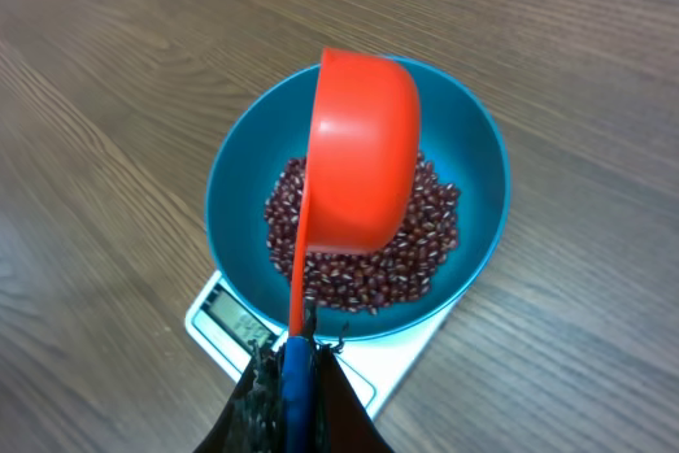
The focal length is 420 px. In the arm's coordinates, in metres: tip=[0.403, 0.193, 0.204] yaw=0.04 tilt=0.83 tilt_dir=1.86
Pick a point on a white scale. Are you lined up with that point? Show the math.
White scale: pixel (225, 323)
Spot straight below the gripper: (383, 377)
Error right in the picture ≈ -0.117 m
Error up in the picture ≈ 0.037 m
Picture right, in the arm's axes = (cos(yaw), sin(yaw)) = (cos(0.04), sin(0.04)) = (0.999, 0.040)
Picture up, in the arm's axes = (-sin(yaw), cos(yaw)) = (-0.040, 0.999)
Move = error right × picture right + error up × picture up = -0.117 × (0.999, 0.040) + 0.037 × (-0.040, 0.999) = (-0.118, 0.032) m
Goal = tip + move = (0.403, 0.193) + (-0.118, 0.032) = (0.285, 0.225) m
Length of the move = √((-0.118)² + 0.032²) = 0.122 m
Lined up (within 0.02 m)? 0.122 ≥ 0.02, so no
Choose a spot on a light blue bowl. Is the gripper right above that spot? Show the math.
Light blue bowl: pixel (461, 143)
Spot straight below the gripper: (383, 377)
Error right in the picture ≈ 0.058 m
Error up in the picture ≈ 0.133 m
Picture right, in the arm's axes = (cos(yaw), sin(yaw)) = (cos(0.04), sin(0.04)) = (0.999, 0.040)
Picture up, in the arm's axes = (-sin(yaw), cos(yaw)) = (-0.040, 0.999)
Move = error right × picture right + error up × picture up = 0.058 × (0.999, 0.040) + 0.133 × (-0.040, 0.999) = (0.053, 0.135) m
Goal = tip + move = (0.403, 0.193) + (0.053, 0.135) = (0.456, 0.328) m
Length of the move = √(0.053² + 0.135²) = 0.145 m
Lined up (within 0.02 m)? 0.145 ≥ 0.02, so no
